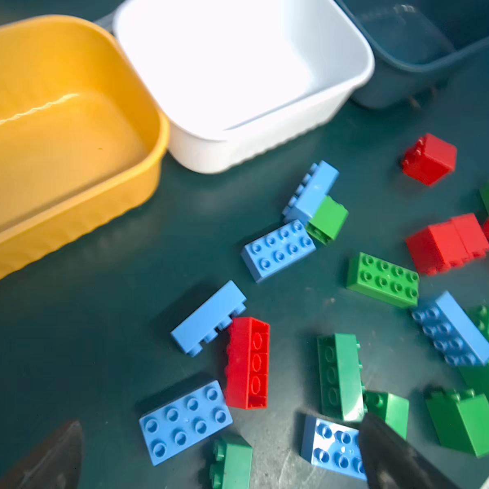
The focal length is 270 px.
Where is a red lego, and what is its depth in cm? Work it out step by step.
Pixel: (248, 347)
Edges: (228, 362), (268, 364)
Span in the image = √((268 − 228)² + (364 − 362)²) = 40 px
True span ≈ 3.4 cm
Depth = focal length × true span ÷ span in the image = 270 × 3.4 ÷ 40 = 22.9 cm
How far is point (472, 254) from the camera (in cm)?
28.4
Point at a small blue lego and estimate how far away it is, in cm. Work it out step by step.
Pixel: (191, 418)
Edges: (145, 442), (224, 403)
Span in the image = √((224 − 145)² + (442 − 403)²) = 88 px
True span ≈ 6.2 cm
Depth = focal length × true span ÷ span in the image = 270 × 6.2 ÷ 88 = 19.0 cm
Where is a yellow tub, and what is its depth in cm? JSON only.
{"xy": [1, 133], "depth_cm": 25.9}
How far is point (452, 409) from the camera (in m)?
0.235
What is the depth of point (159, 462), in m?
0.194
